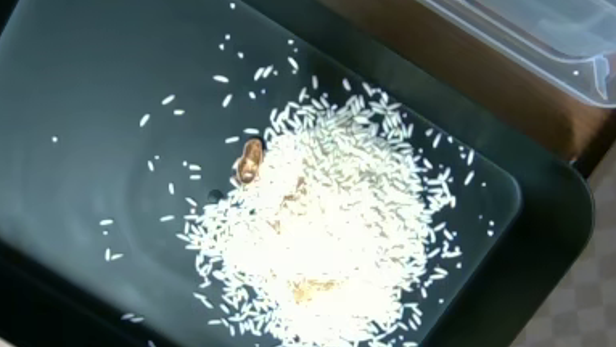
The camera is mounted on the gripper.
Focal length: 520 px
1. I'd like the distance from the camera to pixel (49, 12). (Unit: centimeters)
Roughly 22.8 cm
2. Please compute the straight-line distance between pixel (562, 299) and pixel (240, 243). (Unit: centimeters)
Roughly 15.8 cm
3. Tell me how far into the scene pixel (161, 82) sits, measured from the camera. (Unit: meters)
Roughly 0.236 m
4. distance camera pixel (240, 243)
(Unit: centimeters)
Roughly 24.7 cm
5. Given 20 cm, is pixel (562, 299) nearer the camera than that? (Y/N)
N
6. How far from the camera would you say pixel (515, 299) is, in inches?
Roughly 9.3 in
